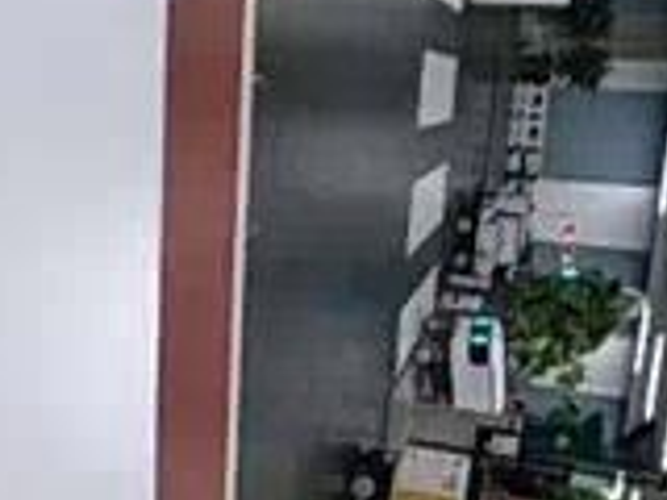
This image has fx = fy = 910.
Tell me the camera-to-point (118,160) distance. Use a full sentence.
Point (118,160) appears at a camera distance of 41 cm.
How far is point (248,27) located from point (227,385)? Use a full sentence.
The 3D distance between point (248,27) and point (227,385) comes to 123 cm.
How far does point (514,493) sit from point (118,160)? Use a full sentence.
The estimated distance from point (514,493) to point (118,160) is 1405 cm.
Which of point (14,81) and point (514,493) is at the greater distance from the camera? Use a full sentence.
Between point (14,81) and point (514,493), the object deeper in the scene is point (514,493).
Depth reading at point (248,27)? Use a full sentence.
Looking through the camera, point (248,27) is about 301 cm away.
